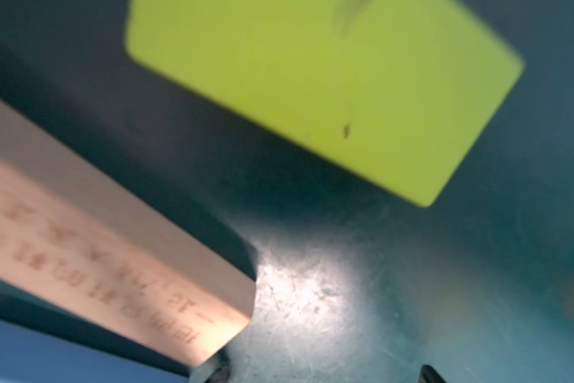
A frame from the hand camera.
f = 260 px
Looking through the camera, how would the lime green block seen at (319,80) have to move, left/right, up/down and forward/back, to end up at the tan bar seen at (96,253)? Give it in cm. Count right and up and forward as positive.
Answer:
(-4.9, -3.5, 0.1)
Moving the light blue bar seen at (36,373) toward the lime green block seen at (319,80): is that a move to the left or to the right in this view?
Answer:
right
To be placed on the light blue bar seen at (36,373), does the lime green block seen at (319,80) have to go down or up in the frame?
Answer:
down
